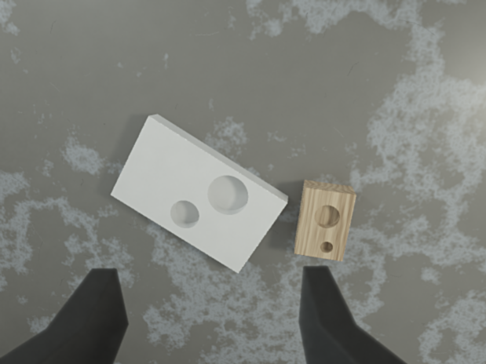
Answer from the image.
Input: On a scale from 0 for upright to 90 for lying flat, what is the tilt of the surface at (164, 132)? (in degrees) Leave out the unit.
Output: 89
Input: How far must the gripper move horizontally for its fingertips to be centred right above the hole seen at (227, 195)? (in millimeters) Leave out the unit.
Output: 90
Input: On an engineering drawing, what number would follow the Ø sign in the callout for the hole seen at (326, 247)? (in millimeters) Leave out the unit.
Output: 15
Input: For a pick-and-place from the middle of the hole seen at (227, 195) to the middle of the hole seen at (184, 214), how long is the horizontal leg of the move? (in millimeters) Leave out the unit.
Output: 63
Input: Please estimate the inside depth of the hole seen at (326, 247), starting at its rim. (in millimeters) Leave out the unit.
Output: 11
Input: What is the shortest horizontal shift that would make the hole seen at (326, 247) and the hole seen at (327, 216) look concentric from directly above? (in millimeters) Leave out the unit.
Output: 39
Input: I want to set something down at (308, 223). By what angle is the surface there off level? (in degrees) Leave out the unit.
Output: 0
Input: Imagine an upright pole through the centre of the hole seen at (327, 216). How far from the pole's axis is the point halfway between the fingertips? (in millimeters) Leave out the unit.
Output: 104
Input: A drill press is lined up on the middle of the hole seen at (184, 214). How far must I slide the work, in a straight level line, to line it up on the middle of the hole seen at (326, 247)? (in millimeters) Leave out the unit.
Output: 180
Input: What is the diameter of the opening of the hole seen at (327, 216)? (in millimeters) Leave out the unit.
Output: 29
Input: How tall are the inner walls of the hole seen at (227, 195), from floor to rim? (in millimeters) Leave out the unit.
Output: 17
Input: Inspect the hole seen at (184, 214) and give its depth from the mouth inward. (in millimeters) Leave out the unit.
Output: 19
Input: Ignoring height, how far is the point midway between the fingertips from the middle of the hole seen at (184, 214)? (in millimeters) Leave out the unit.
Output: 150
